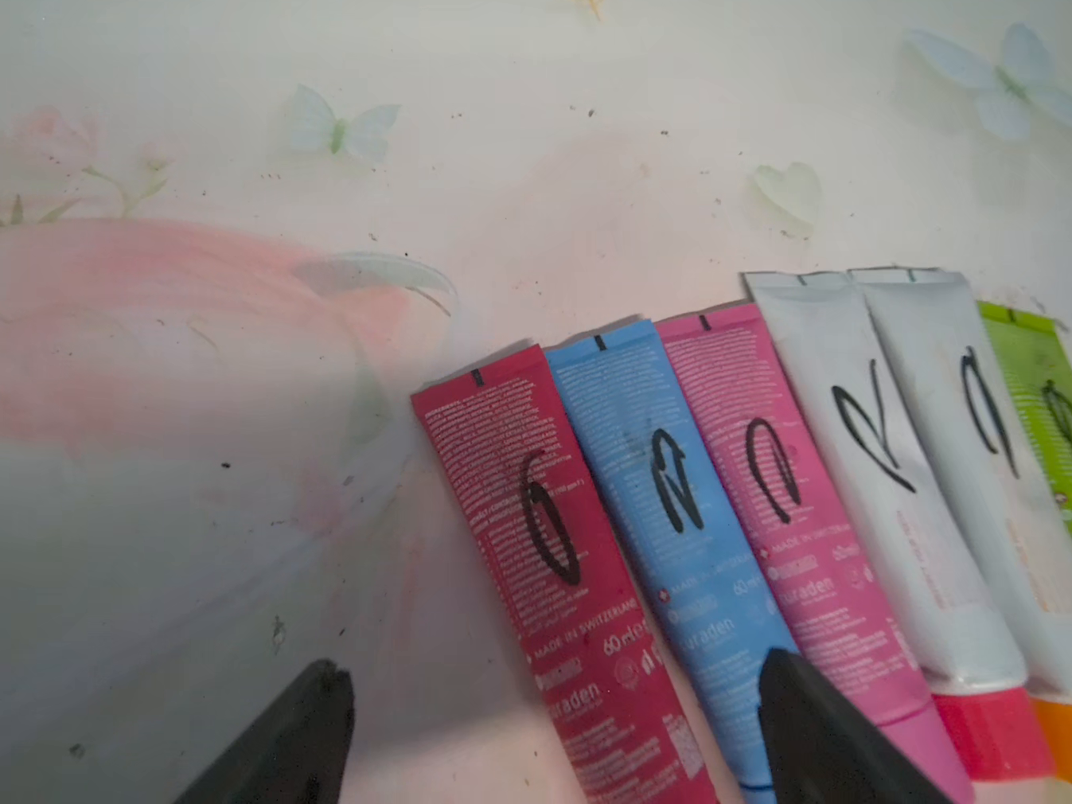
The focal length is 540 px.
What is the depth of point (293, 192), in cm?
19.9
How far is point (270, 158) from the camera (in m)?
0.203
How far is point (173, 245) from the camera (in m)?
0.182
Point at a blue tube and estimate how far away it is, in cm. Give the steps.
Location: (641, 478)
Opposite edges: (642, 586), (747, 539)
Size in the image = sqrt((747 - 642)^2 + (586 - 539)^2) = 115 px
Actual size ≈ 3.5 cm
Depth = focal length * actual size / size in the image = 540 * 3.5 / 115 = 16.4 cm
